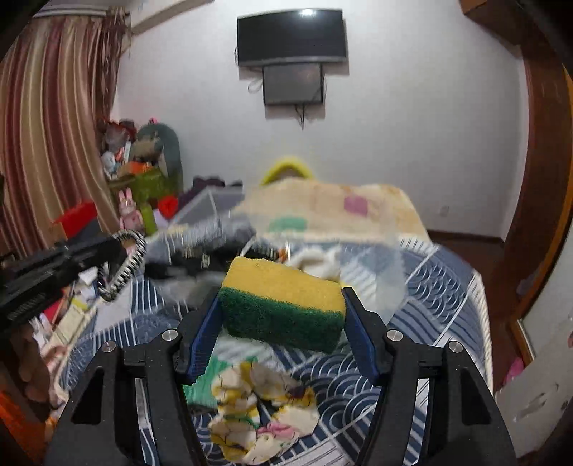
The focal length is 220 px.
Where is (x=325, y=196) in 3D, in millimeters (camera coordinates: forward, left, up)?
(761, -160, 149)

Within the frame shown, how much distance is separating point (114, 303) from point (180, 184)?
1.73 m

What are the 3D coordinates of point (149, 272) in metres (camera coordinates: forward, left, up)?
(0.168, 0.114, -0.029)

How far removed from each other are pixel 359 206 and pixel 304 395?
0.69 m

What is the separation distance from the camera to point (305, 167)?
154.2cm

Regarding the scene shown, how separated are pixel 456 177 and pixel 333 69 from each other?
1232 mm

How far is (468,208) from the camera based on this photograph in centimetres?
137.6

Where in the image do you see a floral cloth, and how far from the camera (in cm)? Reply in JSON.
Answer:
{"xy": [258, 415], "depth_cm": 12.7}

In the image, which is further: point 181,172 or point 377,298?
point 181,172

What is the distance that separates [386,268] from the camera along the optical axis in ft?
0.69

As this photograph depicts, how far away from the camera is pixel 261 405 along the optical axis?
0.14 m

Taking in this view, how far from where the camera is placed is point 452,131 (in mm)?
1122

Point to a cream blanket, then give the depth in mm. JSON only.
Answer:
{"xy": [322, 208], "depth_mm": 735}

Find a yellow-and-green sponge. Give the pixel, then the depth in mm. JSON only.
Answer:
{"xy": [282, 305], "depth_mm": 97}

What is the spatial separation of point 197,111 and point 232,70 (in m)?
0.43

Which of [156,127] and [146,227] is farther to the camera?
[156,127]

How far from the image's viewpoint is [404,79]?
3.410 ft

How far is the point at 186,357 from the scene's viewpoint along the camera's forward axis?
6.4cm

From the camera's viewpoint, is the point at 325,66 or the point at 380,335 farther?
the point at 325,66

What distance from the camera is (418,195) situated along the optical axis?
1.45 meters
